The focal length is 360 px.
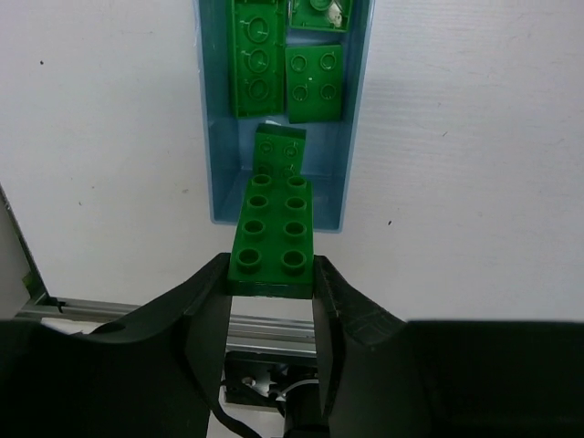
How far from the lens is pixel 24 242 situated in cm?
33.0

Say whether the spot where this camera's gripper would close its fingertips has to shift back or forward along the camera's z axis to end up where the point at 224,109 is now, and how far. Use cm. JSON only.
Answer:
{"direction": "forward", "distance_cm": 5.3}

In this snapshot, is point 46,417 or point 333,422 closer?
point 46,417

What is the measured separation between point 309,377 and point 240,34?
317mm

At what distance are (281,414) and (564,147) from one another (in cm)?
39.0

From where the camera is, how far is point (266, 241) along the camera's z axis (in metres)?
0.14

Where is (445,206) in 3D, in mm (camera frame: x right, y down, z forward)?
(121, -12, 268)

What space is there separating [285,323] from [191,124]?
0.21 meters

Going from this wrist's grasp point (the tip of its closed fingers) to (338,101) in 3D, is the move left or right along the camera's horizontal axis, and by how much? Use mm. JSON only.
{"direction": "right", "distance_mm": 37}

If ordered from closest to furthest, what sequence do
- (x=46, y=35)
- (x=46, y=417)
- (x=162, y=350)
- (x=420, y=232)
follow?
1. (x=46, y=417)
2. (x=162, y=350)
3. (x=46, y=35)
4. (x=420, y=232)

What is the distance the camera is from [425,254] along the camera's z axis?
294 mm

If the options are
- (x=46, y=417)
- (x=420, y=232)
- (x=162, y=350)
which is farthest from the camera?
(x=420, y=232)

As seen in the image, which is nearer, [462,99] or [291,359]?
[462,99]

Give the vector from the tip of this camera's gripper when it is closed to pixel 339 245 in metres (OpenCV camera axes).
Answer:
(0.050, 0.003, 0.147)

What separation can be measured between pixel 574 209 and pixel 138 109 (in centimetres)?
32.2

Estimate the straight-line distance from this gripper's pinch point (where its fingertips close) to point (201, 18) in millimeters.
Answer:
107

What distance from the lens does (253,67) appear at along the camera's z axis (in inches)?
7.96

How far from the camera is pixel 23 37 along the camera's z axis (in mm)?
226

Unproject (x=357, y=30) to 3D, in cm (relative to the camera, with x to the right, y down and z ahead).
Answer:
(3.5, -9.3, 17.3)

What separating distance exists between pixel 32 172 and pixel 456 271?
1.163 feet

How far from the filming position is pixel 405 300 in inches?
12.73

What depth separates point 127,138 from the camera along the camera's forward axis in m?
0.26

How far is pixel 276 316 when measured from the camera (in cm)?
34.8

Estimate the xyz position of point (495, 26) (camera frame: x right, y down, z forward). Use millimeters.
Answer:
(121, -112, 203)

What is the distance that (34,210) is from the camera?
30.1cm

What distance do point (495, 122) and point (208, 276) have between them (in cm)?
21.6

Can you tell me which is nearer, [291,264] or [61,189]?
[291,264]
